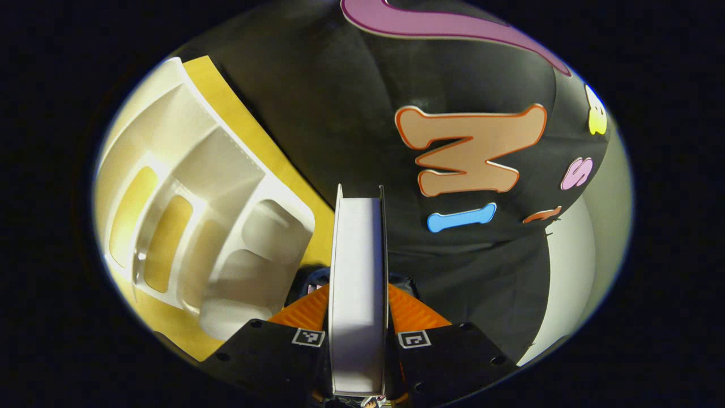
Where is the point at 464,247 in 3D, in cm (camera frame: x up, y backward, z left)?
(-26.8, -93.5, -60.8)

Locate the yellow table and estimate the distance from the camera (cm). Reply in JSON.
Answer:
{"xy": [255, 130], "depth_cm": 35.7}

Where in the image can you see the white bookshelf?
(192, 226)

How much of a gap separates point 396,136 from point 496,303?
4.403 feet

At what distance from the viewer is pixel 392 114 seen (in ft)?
0.924

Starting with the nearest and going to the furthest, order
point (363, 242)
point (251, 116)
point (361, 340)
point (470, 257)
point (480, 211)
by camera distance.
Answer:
point (361, 340) < point (363, 242) < point (251, 116) < point (480, 211) < point (470, 257)

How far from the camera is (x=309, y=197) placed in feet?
1.850

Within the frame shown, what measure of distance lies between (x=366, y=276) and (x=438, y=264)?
3.803 feet

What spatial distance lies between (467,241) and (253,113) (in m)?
1.067

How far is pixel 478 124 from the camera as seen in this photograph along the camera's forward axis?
0.797ft

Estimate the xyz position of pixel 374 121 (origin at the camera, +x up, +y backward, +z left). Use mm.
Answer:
(183, -304, -22)

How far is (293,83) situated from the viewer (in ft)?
0.799

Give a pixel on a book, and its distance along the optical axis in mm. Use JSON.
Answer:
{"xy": [358, 283], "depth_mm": 99}

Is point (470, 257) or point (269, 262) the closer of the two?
point (269, 262)

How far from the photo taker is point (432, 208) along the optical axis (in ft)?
1.856

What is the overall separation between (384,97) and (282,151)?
12.77 inches

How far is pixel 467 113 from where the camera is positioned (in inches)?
9.24

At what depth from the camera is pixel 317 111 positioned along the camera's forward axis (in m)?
0.302

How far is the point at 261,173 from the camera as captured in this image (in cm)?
17.3

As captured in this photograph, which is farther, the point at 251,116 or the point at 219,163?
the point at 251,116
